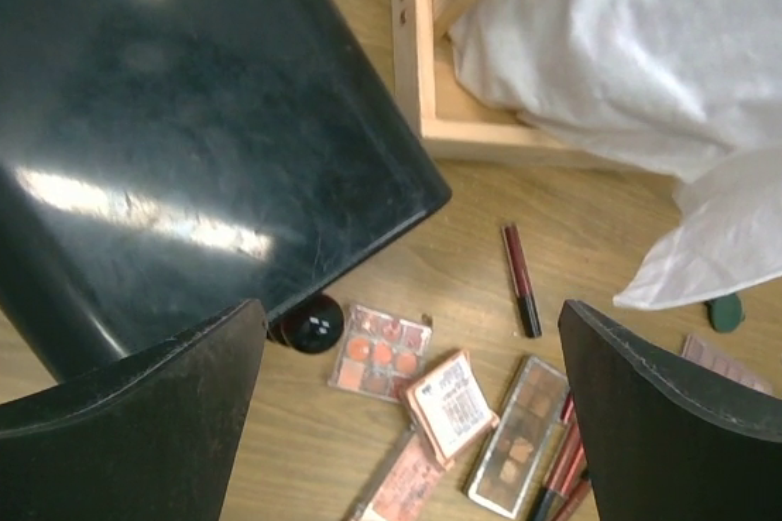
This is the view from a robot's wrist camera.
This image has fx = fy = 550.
How far from the camera would you say the eyeshadow palette located at (510, 459) is (inches)? Leave out the unit.
18.3
Quick question, how long is the eyeshadow palette located at (510, 459) (inches)? Leave out the unit.
5.0
